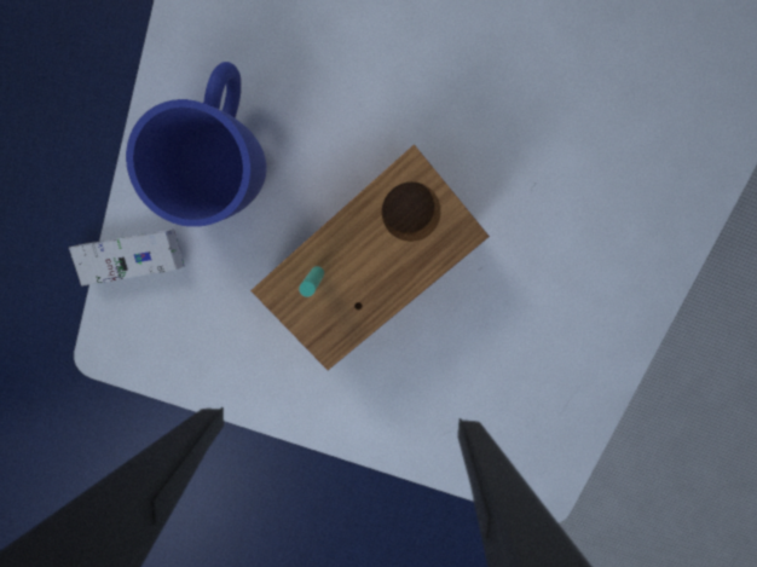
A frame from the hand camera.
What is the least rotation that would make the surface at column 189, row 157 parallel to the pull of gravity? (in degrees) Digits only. 90
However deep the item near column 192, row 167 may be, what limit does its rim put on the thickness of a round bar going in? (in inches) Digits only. 3
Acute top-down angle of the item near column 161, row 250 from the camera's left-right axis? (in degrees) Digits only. 10
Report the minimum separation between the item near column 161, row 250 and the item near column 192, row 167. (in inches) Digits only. 1
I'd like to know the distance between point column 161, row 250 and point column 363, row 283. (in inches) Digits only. 6
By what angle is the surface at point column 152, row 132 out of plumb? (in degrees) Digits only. 1
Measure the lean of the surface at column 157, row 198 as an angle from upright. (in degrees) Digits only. 2
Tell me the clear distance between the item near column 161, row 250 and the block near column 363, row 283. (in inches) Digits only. 3
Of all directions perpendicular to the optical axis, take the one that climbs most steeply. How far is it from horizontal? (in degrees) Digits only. 13
